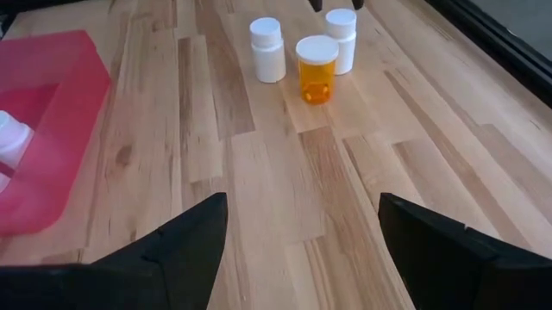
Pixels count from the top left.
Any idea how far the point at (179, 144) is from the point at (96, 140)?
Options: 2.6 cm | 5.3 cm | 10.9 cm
10.9 cm
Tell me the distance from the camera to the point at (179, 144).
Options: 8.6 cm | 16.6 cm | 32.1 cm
32.1 cm
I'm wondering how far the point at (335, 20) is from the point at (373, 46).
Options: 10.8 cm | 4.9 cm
10.8 cm
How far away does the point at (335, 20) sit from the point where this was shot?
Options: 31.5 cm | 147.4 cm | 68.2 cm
31.5 cm
